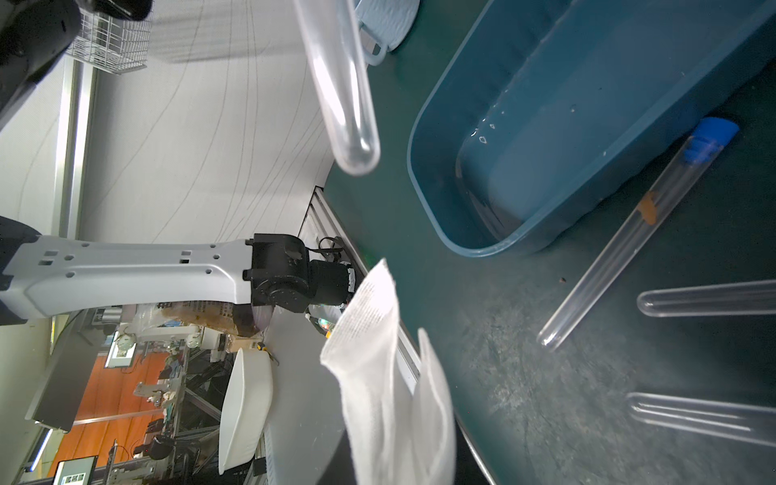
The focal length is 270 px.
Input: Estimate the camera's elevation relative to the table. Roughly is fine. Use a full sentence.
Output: The lens's height over the table is 220 millimeters.
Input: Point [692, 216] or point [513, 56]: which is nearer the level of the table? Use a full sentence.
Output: The one that's lower is point [692, 216].
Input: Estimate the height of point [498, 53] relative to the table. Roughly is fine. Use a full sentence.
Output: Point [498, 53] is 36 millimeters above the table.
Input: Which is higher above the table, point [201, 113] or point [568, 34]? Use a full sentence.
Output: Of point [201, 113] and point [568, 34], point [201, 113] is higher.
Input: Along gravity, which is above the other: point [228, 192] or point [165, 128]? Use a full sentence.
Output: The one that's higher is point [165, 128].
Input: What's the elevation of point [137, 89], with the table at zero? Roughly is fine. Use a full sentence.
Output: Measured up from the table, point [137, 89] is at 330 millimeters.
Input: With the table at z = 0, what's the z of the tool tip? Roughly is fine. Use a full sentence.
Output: To bring its tips level with the table, the hand must descend 150 millimeters.
